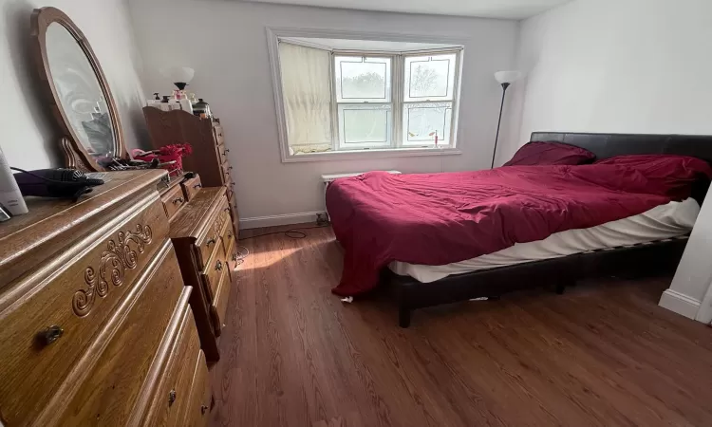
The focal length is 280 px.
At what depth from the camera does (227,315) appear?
186cm

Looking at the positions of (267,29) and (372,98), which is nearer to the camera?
(267,29)

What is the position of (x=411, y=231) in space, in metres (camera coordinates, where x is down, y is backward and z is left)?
(0.10, -1.55, -0.31)

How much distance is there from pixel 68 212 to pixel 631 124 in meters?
3.63

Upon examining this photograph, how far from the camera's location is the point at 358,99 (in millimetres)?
3674

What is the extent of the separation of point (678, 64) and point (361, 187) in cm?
257

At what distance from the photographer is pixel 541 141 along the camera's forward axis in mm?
3178

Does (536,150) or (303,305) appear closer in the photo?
(303,305)

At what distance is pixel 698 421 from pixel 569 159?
7.19 feet

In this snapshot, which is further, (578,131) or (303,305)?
(578,131)

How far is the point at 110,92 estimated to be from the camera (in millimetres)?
1816

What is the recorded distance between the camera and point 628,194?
195cm

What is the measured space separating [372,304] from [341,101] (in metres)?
2.69

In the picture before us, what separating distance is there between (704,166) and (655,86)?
0.79m

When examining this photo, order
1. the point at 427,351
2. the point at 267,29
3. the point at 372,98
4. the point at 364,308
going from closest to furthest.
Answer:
the point at 427,351 < the point at 364,308 < the point at 267,29 < the point at 372,98

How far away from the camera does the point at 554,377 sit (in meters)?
1.37

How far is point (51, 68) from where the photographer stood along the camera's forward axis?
133cm

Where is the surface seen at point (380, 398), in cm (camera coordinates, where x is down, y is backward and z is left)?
(85, -130, -11)

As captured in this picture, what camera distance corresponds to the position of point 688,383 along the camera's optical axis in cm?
131

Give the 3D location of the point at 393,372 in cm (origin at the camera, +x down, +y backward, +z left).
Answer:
(81, -142, -19)

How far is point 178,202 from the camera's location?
5.32ft

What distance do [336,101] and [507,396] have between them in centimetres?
337

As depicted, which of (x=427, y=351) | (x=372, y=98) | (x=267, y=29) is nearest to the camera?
(x=427, y=351)
